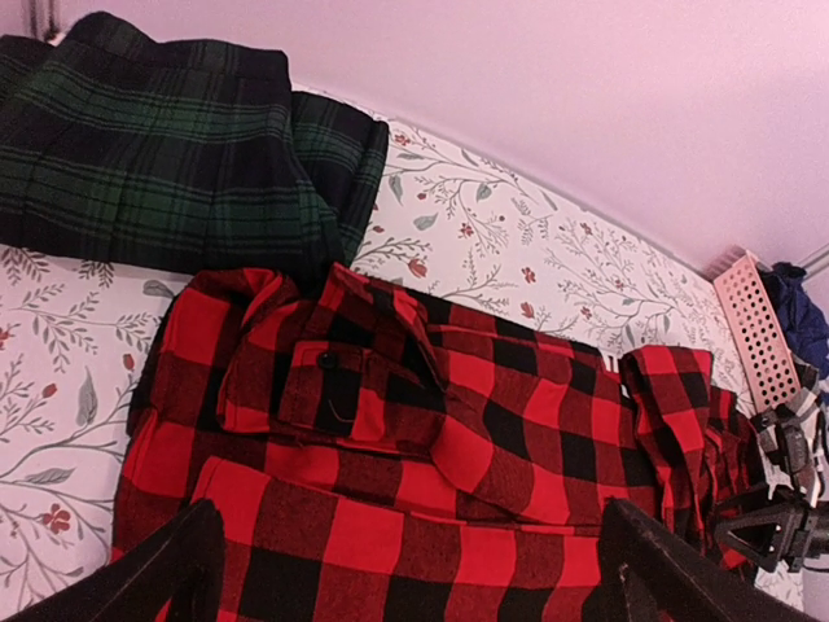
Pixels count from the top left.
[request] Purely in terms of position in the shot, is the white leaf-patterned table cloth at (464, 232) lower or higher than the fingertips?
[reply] In the shot, the white leaf-patterned table cloth at (464, 232) appears higher than the fingertips.
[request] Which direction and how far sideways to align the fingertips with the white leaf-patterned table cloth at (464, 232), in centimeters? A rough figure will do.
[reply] Estimate: 5 centimeters to the right.
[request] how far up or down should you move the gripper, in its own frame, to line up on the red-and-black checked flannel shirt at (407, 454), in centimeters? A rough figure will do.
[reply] It's 10 centimeters down.
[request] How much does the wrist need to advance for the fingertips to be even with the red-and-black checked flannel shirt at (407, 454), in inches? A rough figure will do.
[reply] About 5 inches, forward only.
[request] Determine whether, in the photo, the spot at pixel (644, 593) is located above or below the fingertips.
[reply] The spot at pixel (644, 593) appears below the fingertips in the photo.
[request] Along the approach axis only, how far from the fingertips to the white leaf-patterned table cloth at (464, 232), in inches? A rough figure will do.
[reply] 12 inches along the approach axis.
